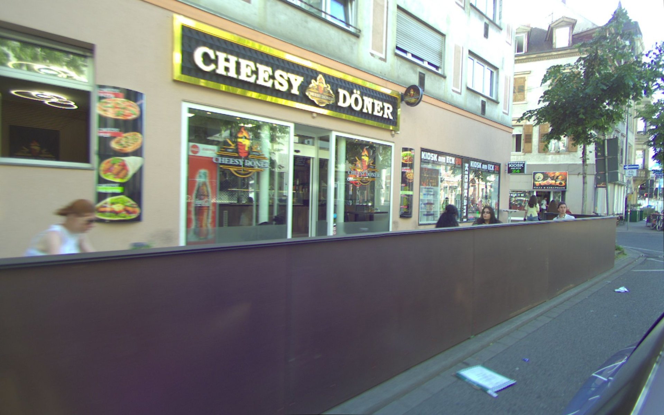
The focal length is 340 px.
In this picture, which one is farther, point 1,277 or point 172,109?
point 172,109

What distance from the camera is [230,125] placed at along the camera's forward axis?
36.3ft

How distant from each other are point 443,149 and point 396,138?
8.00ft

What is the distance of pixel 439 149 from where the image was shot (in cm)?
1098

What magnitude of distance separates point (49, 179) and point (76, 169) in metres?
0.34

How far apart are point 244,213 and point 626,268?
31.8ft

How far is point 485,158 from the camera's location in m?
13.2

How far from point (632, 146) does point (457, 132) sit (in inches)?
1298

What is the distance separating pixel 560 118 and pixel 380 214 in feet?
22.6

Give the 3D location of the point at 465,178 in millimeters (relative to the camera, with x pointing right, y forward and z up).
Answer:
(4879, 12166, 864)

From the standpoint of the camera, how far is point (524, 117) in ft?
35.8

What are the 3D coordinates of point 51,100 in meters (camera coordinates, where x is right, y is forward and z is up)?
(-7.04, 8.76, 2.52)

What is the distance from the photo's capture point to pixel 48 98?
817cm

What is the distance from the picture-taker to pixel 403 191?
32.3 ft

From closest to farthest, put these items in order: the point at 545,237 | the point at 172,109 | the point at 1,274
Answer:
the point at 1,274 → the point at 545,237 → the point at 172,109

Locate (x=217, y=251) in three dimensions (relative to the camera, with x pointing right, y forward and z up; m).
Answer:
(-2.04, 6.35, -0.85)

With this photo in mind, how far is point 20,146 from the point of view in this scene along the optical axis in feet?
28.3

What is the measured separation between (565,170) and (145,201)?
2787cm

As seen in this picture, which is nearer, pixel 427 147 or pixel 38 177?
pixel 38 177

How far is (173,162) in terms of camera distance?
5.79 m

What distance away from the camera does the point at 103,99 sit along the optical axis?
505 centimetres

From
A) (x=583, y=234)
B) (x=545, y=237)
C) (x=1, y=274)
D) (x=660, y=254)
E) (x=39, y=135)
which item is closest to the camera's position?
(x=1, y=274)

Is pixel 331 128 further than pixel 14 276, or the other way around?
pixel 331 128
